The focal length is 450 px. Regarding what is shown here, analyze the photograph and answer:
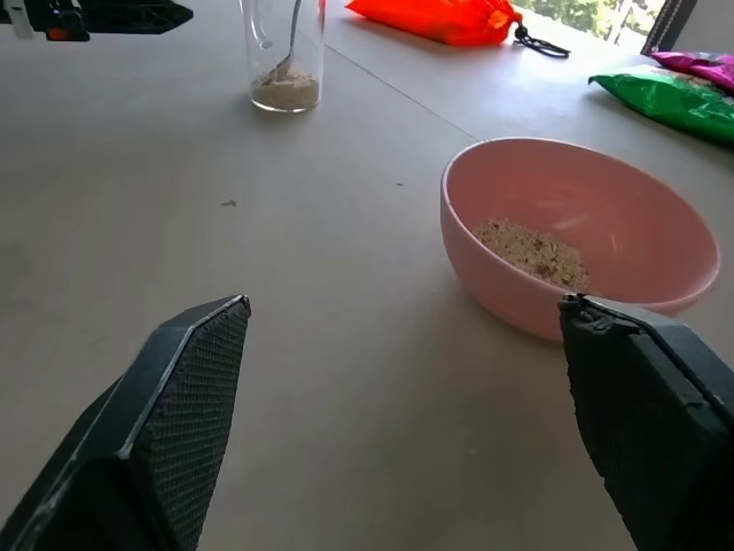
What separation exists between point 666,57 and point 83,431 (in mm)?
614

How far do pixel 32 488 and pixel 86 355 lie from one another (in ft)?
0.511

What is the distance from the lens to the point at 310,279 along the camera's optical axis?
0.779 ft

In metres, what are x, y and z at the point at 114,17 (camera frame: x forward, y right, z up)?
(0.299, -0.171, 0.181)

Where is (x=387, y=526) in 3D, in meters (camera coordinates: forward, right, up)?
(0.149, 0.006, -0.079)

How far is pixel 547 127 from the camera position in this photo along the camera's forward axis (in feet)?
1.334

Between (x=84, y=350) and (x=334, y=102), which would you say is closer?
(x=84, y=350)

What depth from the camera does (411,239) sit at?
270 millimetres

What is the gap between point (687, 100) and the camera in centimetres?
41.8

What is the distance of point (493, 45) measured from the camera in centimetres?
56.0

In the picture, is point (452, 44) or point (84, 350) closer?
point (84, 350)

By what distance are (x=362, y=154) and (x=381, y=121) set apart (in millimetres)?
60

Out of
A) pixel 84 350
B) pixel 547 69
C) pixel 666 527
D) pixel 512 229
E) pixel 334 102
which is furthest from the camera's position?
pixel 547 69

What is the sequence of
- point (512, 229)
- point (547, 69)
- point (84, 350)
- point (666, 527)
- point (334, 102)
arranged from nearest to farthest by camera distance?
point (666, 527) → point (84, 350) → point (512, 229) → point (334, 102) → point (547, 69)

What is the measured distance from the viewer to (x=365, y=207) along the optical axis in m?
0.288

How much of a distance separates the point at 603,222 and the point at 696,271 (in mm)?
60

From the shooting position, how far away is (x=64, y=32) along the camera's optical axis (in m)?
0.280

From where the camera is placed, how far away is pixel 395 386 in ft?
0.641

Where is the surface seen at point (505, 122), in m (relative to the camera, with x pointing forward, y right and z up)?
(0.405, 0.124, 0.146)

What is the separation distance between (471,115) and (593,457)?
0.376 m

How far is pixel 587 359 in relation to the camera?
8.4 centimetres

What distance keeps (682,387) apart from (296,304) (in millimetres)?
179

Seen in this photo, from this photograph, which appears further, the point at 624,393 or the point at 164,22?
the point at 164,22
